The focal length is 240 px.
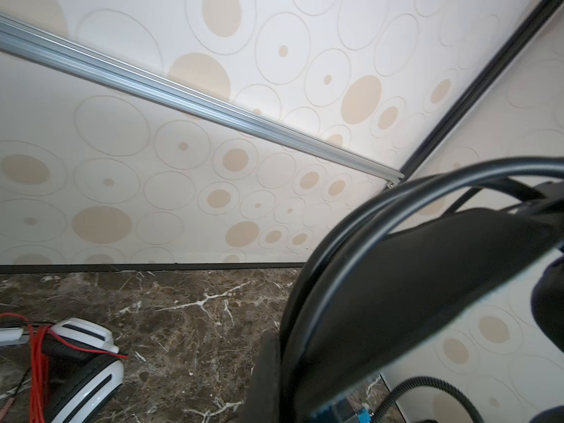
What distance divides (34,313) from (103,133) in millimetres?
337

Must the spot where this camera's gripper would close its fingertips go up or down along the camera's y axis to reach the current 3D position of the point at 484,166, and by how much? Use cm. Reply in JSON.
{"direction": "up", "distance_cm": 6.4}

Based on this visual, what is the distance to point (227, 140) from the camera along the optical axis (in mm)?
499

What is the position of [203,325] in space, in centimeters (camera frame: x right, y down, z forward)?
(-18.6, 25.4, 56.7)

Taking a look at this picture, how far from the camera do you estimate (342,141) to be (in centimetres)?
60.7

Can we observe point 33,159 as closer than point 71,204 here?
Yes

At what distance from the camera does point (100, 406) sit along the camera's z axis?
1.170ft

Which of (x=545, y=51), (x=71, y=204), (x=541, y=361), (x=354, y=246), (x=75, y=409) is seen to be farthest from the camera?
(x=545, y=51)

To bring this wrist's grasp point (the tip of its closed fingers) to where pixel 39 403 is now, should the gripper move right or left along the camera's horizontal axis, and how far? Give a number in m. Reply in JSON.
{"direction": "left", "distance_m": 0.328}

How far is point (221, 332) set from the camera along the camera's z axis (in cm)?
57.7

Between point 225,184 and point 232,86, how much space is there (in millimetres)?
213

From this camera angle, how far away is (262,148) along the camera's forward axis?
540 mm

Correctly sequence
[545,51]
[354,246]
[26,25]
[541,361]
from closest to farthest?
[354,246]
[26,25]
[541,361]
[545,51]

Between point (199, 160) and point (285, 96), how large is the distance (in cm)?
21.8

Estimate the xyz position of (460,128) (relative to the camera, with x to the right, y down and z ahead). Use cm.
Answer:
(51.4, -22.4, 67.3)

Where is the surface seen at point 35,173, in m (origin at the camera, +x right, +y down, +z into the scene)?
(-0.420, -0.061, 0.410)

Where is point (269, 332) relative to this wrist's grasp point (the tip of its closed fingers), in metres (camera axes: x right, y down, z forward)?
(-0.033, 0.252, 0.544)

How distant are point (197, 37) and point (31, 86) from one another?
0.239m

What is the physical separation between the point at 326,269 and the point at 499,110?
0.808 metres

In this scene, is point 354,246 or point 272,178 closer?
point 354,246

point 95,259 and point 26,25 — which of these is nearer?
point 26,25

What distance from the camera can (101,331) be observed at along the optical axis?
399mm

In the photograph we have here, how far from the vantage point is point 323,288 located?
0.073 m

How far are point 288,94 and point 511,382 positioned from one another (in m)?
0.782

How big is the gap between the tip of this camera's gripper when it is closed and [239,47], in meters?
0.430

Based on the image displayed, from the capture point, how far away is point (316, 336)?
0.072 metres

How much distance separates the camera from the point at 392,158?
0.723 meters
